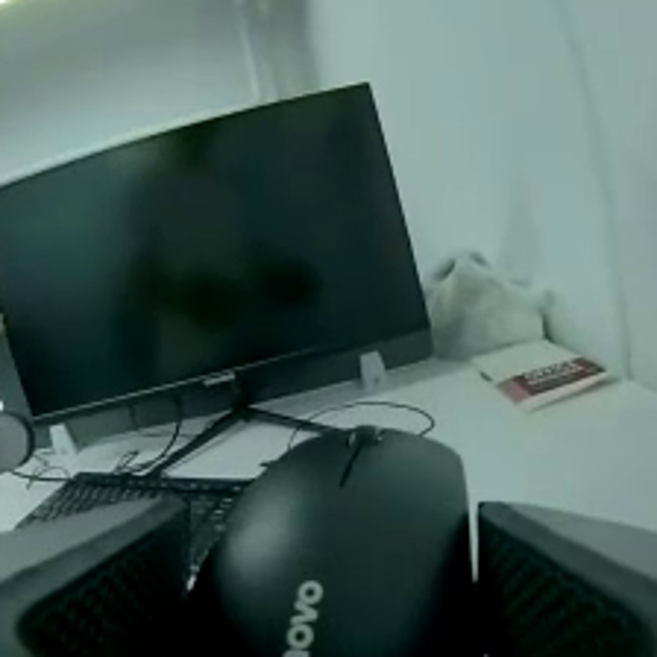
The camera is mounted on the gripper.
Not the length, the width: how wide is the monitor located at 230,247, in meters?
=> 0.344 m
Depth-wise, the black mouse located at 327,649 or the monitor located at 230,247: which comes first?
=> the black mouse
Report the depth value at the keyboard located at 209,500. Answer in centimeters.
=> 43.2 cm
